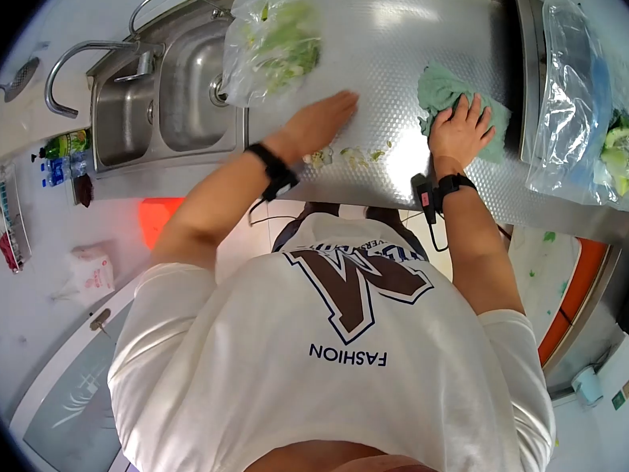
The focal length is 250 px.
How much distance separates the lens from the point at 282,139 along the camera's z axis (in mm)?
360

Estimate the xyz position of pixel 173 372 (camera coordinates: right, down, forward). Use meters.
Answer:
(-0.111, 0.102, 0.144)

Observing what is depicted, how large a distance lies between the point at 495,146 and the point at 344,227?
0.345 m

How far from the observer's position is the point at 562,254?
1.720 feet

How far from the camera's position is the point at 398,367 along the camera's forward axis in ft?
0.544

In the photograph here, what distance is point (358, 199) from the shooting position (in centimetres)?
59.2

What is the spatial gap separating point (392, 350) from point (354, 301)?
56 millimetres

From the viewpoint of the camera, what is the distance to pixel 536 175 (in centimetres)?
28.6

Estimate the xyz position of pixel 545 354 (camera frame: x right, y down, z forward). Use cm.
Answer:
(90.0, 46.3, 54.5)

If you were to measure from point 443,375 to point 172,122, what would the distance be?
0.741 metres

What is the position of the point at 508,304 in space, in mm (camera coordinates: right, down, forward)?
(209, 73, 196)

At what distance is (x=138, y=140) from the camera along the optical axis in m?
0.741

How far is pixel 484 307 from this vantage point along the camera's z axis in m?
0.206

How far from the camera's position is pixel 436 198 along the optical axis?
37.1 centimetres

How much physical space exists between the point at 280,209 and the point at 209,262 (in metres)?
1.045

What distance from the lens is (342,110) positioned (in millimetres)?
394
